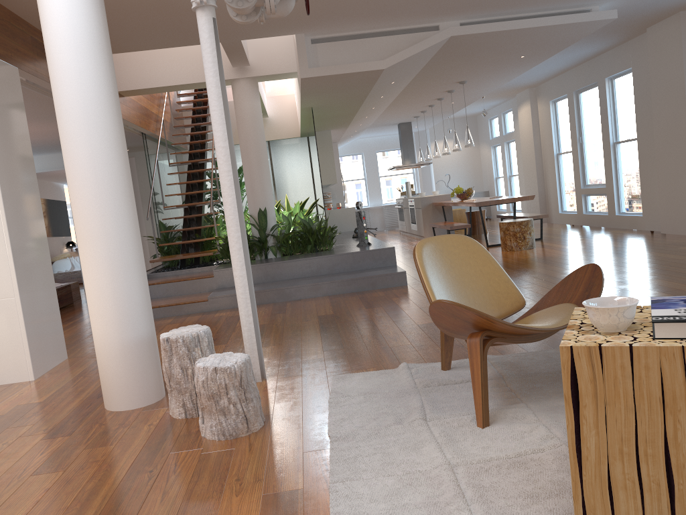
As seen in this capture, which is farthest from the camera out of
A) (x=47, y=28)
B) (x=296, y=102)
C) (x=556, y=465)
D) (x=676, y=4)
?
(x=296, y=102)

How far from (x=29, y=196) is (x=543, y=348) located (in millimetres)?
3767

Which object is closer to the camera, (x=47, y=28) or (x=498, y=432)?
(x=498, y=432)

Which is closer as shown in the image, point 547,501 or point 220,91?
point 547,501

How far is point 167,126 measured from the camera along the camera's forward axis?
32.0 feet

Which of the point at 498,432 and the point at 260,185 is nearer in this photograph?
the point at 498,432

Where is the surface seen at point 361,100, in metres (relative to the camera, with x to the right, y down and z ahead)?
(0.25, -2.12, 8.05)

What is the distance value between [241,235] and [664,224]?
21.8 ft

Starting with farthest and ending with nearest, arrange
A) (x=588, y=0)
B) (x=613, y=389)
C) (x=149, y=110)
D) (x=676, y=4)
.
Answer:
1. (x=149, y=110)
2. (x=676, y=4)
3. (x=588, y=0)
4. (x=613, y=389)

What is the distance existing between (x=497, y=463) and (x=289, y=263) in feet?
16.1

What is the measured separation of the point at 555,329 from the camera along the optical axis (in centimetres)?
245

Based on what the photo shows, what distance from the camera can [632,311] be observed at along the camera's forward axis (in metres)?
1.67

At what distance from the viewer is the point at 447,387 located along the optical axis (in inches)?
115

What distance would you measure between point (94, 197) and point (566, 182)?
9.79m

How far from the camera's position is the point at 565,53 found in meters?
8.76

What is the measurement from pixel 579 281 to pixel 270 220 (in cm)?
502

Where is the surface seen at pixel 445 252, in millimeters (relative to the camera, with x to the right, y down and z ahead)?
(530, -26, 3059)

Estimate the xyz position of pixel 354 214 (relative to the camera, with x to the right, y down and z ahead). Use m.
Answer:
(0.21, -0.80, 11.13)

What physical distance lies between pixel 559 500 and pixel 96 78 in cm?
286

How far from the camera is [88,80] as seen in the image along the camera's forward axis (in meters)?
3.06

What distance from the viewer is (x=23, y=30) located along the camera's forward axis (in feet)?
15.4

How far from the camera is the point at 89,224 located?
10.2 ft

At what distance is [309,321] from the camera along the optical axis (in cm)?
502
